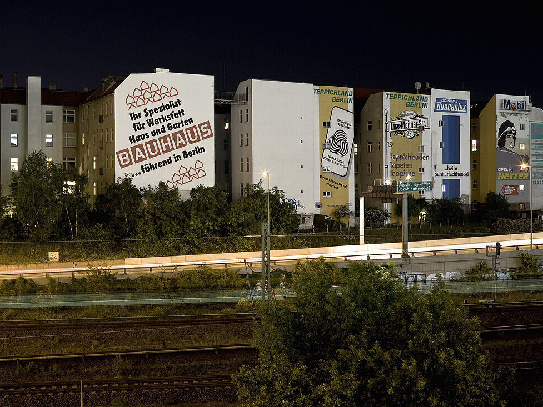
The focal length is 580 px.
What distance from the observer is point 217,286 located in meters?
29.8

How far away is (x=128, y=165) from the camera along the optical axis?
152ft

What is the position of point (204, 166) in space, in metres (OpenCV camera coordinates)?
(-5.63, -3.14, 49.01)

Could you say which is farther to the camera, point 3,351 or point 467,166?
point 467,166

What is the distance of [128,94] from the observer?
4664cm

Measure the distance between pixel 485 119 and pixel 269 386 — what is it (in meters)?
59.8

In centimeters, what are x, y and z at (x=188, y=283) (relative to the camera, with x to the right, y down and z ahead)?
(-426, 412, 2987)

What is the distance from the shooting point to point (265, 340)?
12500mm

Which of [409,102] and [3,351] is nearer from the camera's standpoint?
[3,351]

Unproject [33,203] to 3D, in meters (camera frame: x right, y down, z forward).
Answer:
(-16.50, 0.00, 40.27)

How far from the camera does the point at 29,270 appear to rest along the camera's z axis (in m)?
34.8

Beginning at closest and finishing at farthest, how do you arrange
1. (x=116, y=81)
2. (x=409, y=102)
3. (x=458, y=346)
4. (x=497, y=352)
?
(x=458, y=346) < (x=497, y=352) < (x=116, y=81) < (x=409, y=102)

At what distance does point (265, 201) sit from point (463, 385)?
3592cm

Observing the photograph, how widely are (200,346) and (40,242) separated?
23989 mm

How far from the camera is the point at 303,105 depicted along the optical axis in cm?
5403

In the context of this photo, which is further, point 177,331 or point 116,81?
point 116,81

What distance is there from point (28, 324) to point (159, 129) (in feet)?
87.5

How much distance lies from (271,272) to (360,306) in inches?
789

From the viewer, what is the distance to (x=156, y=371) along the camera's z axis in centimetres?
1750

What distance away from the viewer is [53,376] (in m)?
16.9

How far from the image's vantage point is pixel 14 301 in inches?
1046

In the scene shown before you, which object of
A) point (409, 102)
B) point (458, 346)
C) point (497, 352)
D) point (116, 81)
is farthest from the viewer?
point (409, 102)

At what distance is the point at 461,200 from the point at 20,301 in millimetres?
47233
